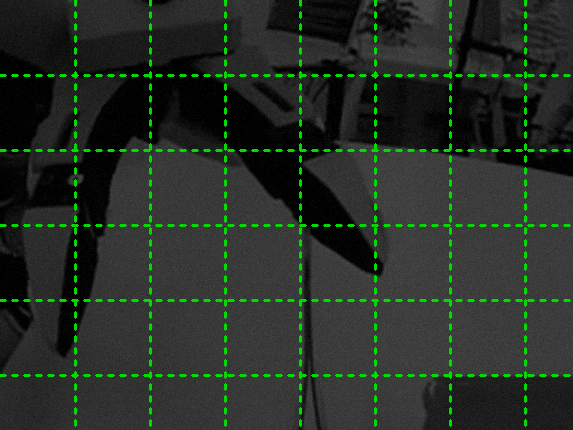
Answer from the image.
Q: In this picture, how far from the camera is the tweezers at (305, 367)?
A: around 11.0 in
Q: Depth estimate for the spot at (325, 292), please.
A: around 14.3 in
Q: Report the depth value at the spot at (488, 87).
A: around 77.5 in
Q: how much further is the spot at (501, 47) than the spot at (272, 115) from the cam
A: around 56.1 in
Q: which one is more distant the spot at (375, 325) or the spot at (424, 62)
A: the spot at (424, 62)
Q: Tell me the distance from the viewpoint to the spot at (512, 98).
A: around 81.2 in
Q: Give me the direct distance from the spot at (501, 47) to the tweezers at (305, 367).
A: around 68.5 in
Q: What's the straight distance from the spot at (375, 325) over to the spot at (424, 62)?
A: around 82.0 in
